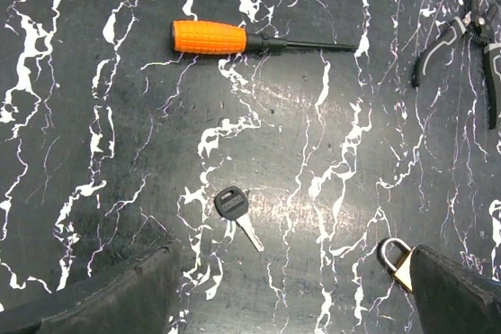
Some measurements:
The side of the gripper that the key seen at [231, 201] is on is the left.
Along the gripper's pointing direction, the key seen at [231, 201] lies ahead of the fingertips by 13.7 centimetres.
